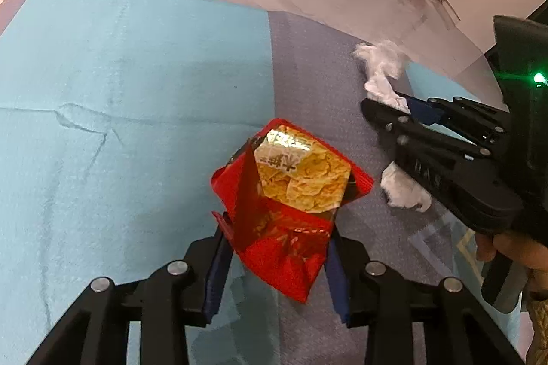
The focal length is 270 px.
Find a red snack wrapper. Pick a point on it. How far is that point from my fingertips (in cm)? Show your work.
Where the fingertips would meet: at (277, 221), depth ≈ 13.1 cm
Red snack wrapper: at (281, 242), depth ≈ 9.7 cm
Forward = object depth - fingertip depth = 9.7 - 13.1 = -3.4 cm
Right of the fingertips ≈ 0.2 cm
Down from the fingertips ≈ -0.1 cm
Total distance = √(forward² + right² + down²) = √((-3.4)² + 0.2² + (-0.1)²) = 3.4 cm
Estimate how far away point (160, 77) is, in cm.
14.6
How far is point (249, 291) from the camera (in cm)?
12.1
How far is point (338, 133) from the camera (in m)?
0.176
